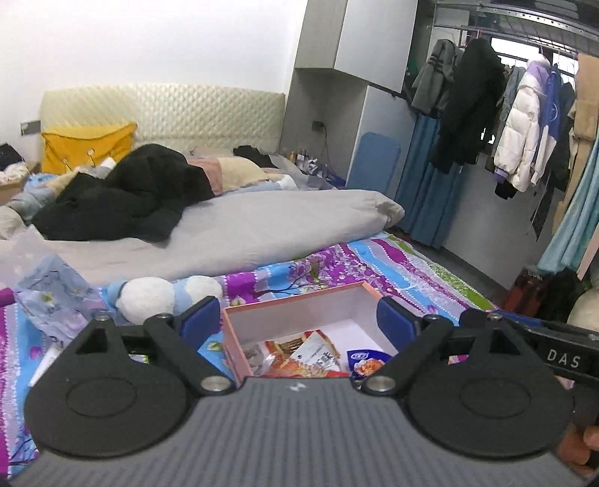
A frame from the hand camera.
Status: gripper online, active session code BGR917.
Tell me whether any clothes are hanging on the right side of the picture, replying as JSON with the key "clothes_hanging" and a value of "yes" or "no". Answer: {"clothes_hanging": "yes"}
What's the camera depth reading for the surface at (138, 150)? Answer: 860 mm.
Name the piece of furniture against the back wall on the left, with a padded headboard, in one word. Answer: Bed
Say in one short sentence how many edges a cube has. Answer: A cube has twelve edges.
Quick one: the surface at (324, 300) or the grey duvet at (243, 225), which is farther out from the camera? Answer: The grey duvet at (243, 225).
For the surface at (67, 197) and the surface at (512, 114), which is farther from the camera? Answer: The surface at (512, 114).
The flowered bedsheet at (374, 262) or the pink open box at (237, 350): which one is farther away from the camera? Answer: The flowered bedsheet.
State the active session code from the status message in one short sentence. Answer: The active session code is BGR917.
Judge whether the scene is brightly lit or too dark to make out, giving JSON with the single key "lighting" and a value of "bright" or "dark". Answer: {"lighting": "bright"}
